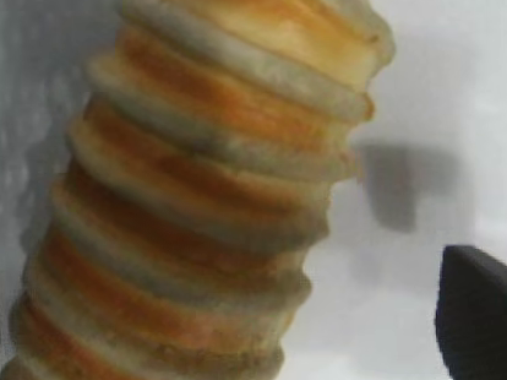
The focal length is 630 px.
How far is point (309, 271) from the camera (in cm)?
15.6
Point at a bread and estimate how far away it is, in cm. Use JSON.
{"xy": [167, 286], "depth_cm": 11.7}
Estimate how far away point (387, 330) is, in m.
0.153
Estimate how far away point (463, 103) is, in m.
0.142
